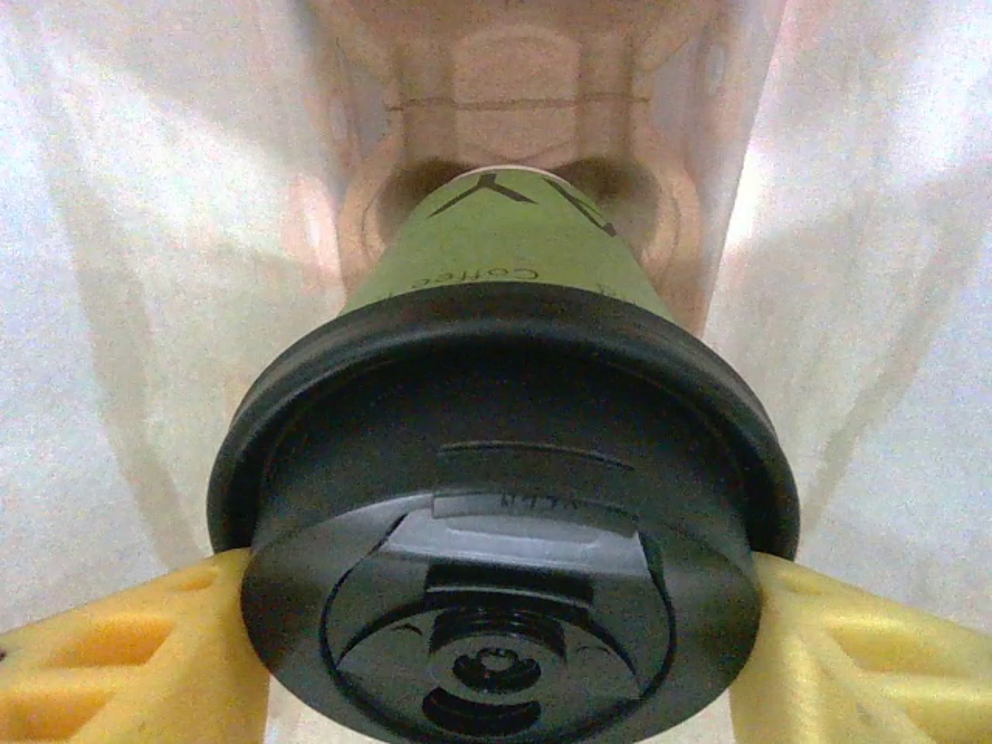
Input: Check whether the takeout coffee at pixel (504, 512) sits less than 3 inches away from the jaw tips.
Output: Yes
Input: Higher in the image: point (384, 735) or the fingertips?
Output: The fingertips are higher in the image.
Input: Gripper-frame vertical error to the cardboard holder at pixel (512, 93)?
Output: The gripper should go 6.6 centimeters up.
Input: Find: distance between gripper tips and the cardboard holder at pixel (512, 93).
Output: 13.4 centimeters, roughly.
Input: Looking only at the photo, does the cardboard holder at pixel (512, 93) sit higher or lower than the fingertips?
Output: In the photo, the cardboard holder at pixel (512, 93) appears higher than the fingertips.
